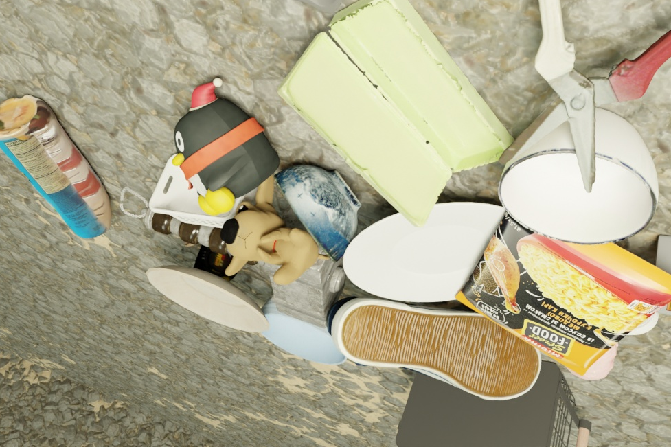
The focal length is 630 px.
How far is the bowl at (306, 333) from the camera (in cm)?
95.7
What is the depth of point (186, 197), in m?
0.73
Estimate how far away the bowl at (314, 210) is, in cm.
67.3
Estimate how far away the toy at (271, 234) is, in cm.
68.3
